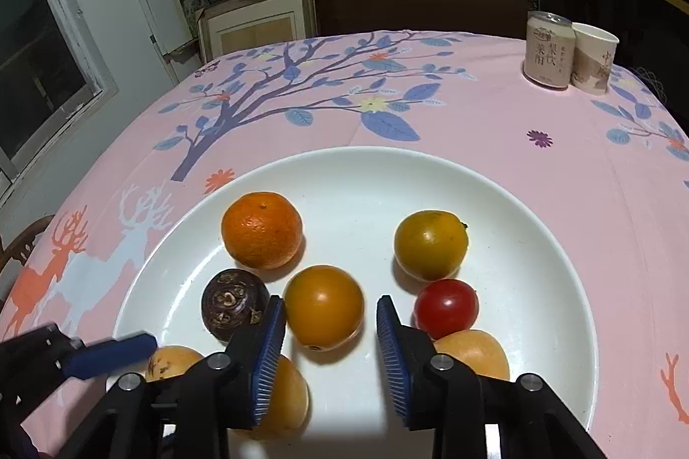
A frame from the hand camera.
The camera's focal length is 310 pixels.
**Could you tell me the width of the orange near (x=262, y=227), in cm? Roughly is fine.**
Roughly 5 centimetres

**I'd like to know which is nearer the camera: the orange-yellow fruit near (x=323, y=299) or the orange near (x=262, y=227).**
The orange-yellow fruit

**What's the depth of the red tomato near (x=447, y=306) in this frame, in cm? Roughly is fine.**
Roughly 13 centimetres

